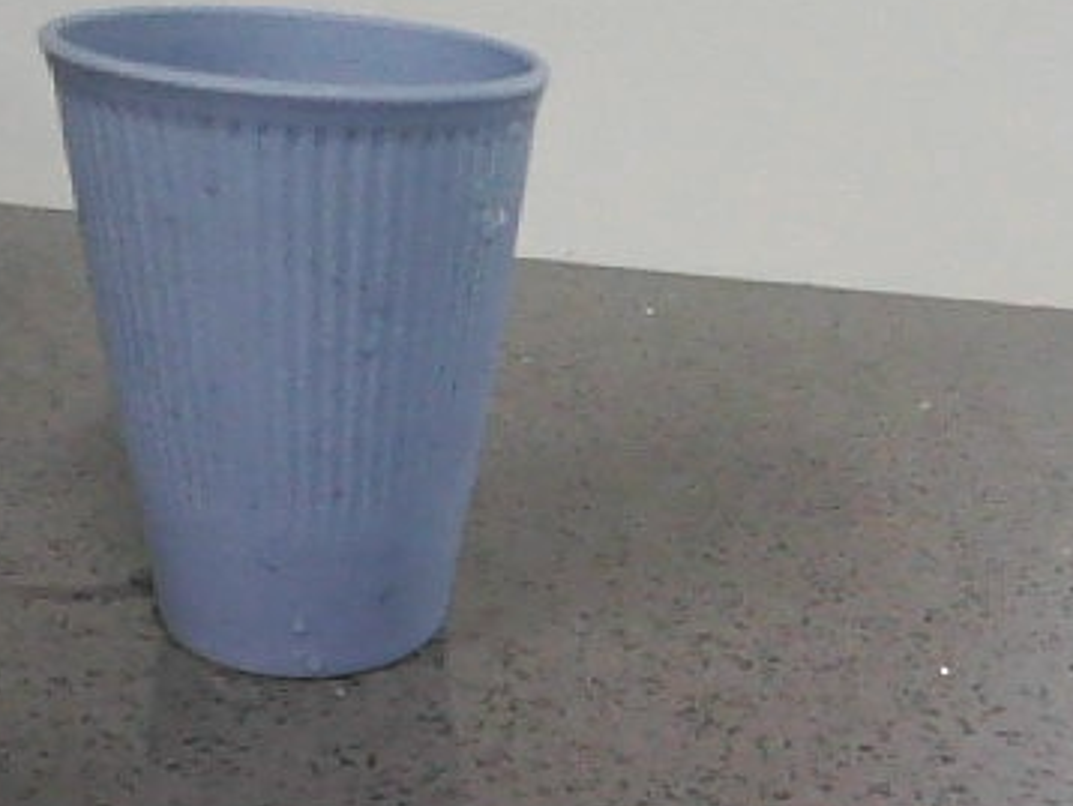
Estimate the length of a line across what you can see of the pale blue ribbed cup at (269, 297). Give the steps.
Real size ≈ 12.5 cm
Endpoints: (232, 666), (298, 10)
Size in the image = sqrt((298 - 232)^2 + (666 - 10)^2) = 659 px
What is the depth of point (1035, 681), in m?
0.300
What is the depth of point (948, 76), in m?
0.510
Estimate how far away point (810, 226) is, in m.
0.536
